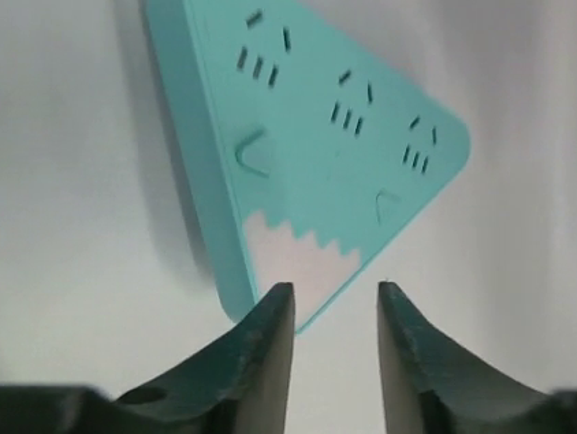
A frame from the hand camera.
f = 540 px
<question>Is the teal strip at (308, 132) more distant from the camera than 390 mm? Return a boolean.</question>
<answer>false</answer>
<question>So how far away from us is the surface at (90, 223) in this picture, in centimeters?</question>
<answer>around 20.1 cm</answer>
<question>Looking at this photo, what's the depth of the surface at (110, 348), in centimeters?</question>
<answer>around 21.8 cm</answer>
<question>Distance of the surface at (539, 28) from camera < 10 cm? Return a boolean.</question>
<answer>false</answer>
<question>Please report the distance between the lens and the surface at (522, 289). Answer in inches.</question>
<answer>around 13.9 in</answer>
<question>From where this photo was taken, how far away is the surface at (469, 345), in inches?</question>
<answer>around 13.3 in</answer>
